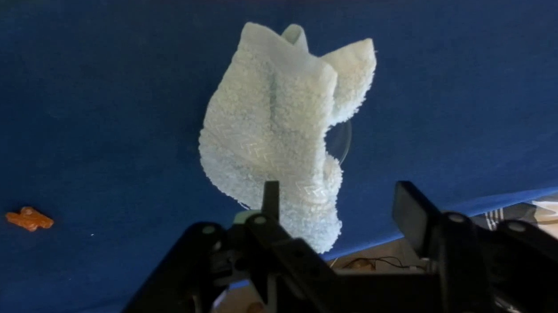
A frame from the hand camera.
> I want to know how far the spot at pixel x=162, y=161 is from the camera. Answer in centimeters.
32.0 cm
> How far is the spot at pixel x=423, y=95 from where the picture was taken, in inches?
12.3 in
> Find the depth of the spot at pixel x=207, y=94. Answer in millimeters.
301 mm
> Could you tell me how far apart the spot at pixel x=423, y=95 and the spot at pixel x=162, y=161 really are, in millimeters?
261 mm
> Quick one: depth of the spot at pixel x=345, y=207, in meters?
0.348 m
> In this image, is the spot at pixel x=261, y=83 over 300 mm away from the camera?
no
